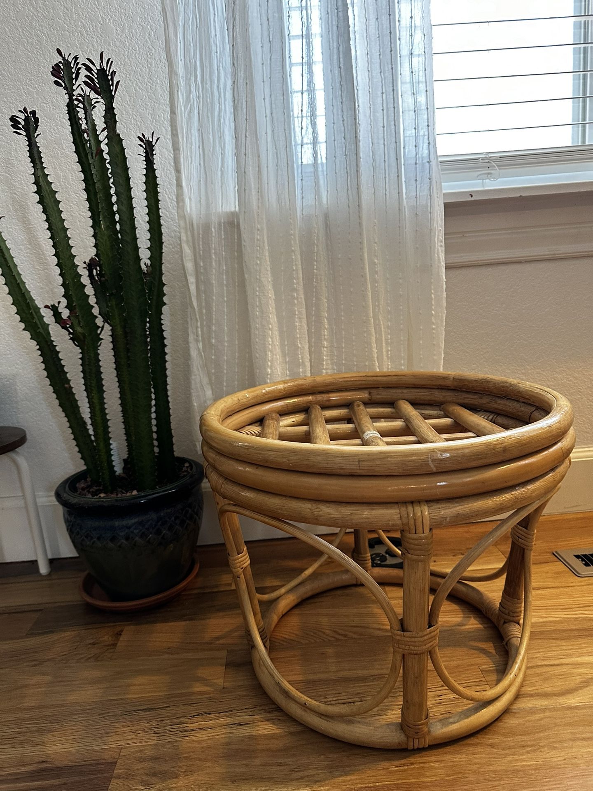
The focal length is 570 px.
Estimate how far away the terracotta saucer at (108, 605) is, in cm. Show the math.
Edge pixels: (79, 590), (196, 576)
Physical size ≈ 23.1 cm
Size in the image = √((196 - 79)² + (590 - 576)²) = 118 px
Depth = focal length × physical size / size in the image = 570 × 23.1 / 118 = 111.6 cm
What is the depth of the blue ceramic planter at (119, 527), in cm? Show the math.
Edge pixels: (55, 499), (203, 500)
Physical size ≈ 27.9 cm
Size in the image = √((203 - 55)² + (500 - 499)²) = 148 px
Depth = focal length × physical size / size in the image = 570 × 27.9 / 148 = 107.5 cm
